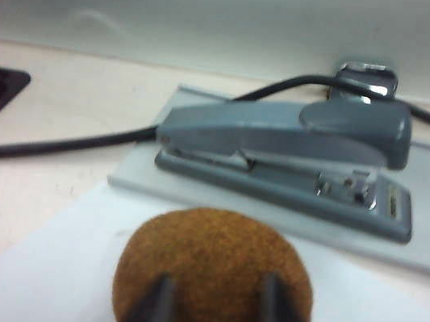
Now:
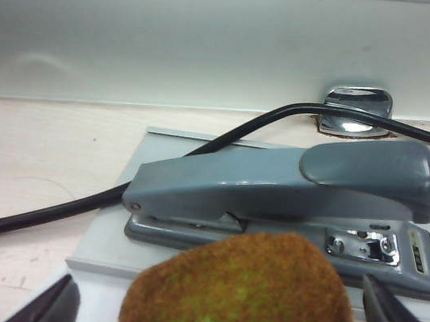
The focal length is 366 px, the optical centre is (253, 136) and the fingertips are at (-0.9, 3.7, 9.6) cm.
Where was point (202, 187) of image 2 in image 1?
[219, 126]
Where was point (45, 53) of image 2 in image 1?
[97, 11]
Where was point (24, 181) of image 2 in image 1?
[75, 115]
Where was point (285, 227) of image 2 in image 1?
[285, 170]
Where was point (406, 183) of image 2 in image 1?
[382, 133]
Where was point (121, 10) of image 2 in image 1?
out of view
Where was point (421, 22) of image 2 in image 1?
[428, 8]
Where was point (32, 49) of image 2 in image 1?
[87, 7]
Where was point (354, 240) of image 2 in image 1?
[340, 187]
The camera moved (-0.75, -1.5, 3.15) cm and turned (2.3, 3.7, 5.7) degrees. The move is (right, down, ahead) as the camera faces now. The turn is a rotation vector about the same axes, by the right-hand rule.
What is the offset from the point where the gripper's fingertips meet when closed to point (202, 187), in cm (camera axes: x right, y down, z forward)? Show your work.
In image 1: (219, 126)
Lens distortion: small
With the camera's turn undone = (219, 126) rotated by (-2.3, -3.7, -5.7) degrees = (195, 145)
Shift in y = 145 - 187 = -42 px
Pixels from centre = 145 - 136 = 9 px
Depth = (focal length * move down - pixels from centre * move ahead) / shift = (366 * (-1.5) - 9 * 3.15) / (-42) = (-549 - 28.35) / (-42) = -577.35 / (-42) = 13.7 cm
Right of the camera = (x - centre x) * depth / focal length = (202 - 253) * 13.7 / 366 = -1.9 cm
Down from the camera = (y - centre y) * depth / focal length = (187 - 136) * 13.7 / 366 = 1.9 cm
Offset = (right, down, depth) - fingertips = (-1.9, 1.9, 13.7) - (-0.9, 3.7, 9.6) = (-1.0, -1.8, 4.1) cm
Is that point where the fingertips would close? no
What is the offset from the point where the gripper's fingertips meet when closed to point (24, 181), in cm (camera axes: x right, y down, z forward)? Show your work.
In image 1: (75, 115)
Lens distortion: small
With the camera's turn undone = (75, 115) rotated by (-2.3, -3.7, -5.7) degrees = (44, 149)
Shift in y = 149 - 181 = -32 px
Pixels from centre = 149 - 136 = 13 px
Depth = (focal length * move down - pixels from centre * move ahead) / shift = (366 * (-1.5) - 13 * 3.15) / (-32) = (-549 - 40.95) / (-32) = -589.95 / (-32) = 18.4 cm
Right of the camera = (x - centre x) * depth / focal length = (24 - 253) * 18.4 / 366 = -11.5 cm
Down from the camera = (y - centre y) * depth / focal length = (181 - 136) * 18.4 / 366 = 2.3 cm
Offset = (right, down, depth) - fingertips = (-11.5, 2.3, 18.4) - (-0.9, 3.7, 9.6) = (-10.6, -1.4, 8.8) cm
Is that point where the fingertips would close? no
